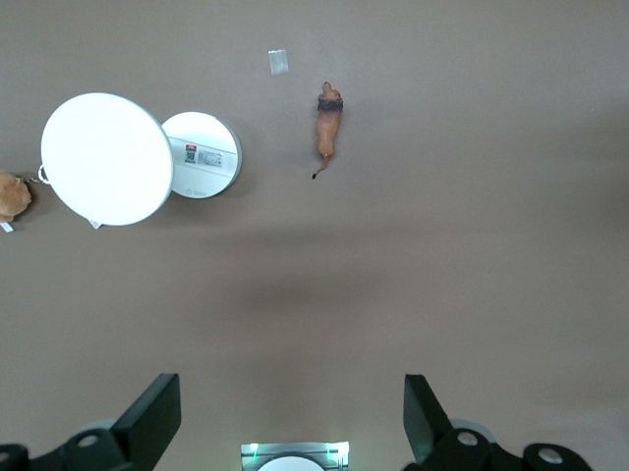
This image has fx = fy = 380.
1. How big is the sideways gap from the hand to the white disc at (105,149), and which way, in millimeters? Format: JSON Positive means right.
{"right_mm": -178}
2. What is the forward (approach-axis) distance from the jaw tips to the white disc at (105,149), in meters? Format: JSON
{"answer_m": 0.182}
